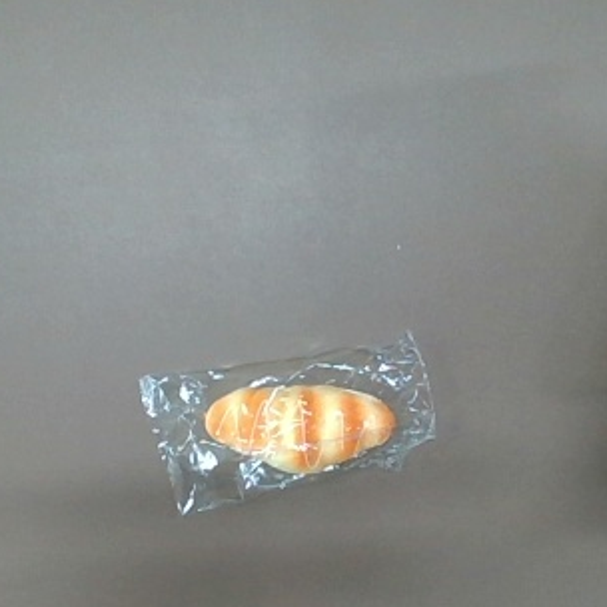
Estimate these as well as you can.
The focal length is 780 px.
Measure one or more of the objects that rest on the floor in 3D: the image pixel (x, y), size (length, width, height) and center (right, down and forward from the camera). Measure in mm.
- plastic wrapped bread: [234, 434]; [200, 100, 28]; [-7, 84, 545] mm

